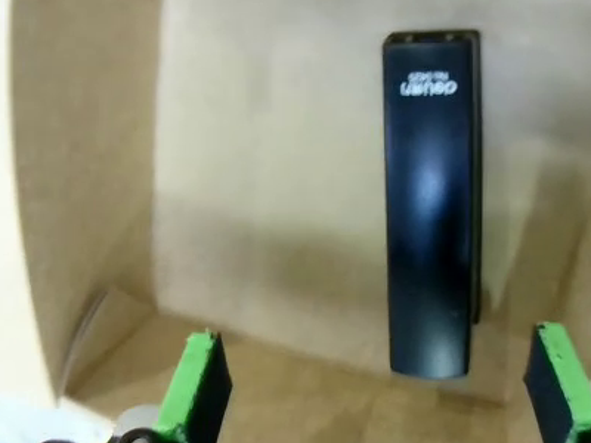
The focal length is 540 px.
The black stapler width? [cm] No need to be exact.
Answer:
Roughly 3cm.
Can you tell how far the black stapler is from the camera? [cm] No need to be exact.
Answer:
Roughly 17cm.
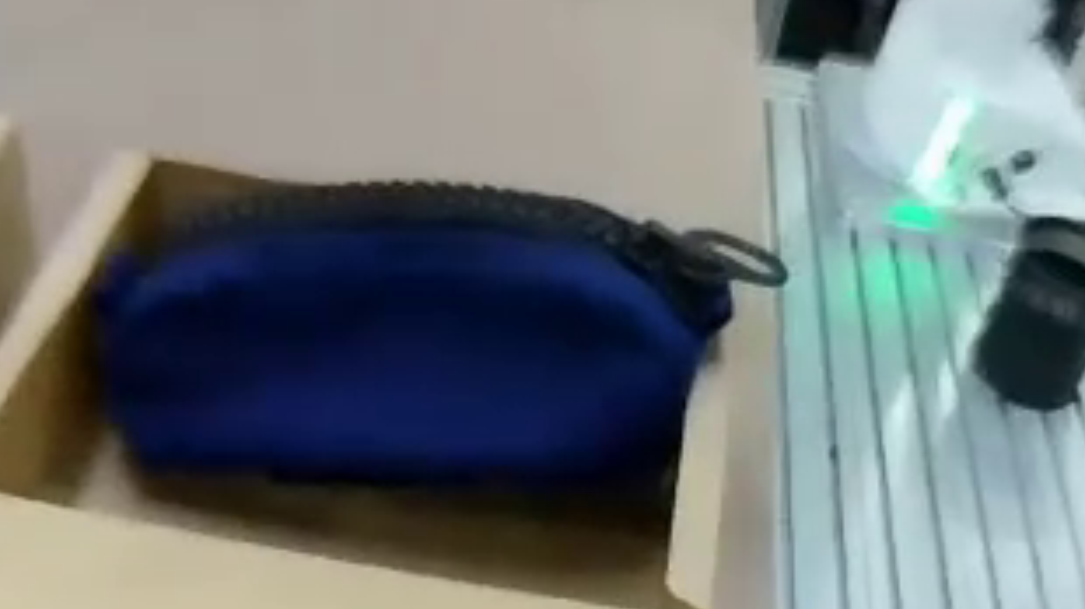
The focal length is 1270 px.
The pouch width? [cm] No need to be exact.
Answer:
Roughly 11cm.
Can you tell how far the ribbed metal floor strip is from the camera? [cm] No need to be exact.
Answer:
Roughly 68cm.
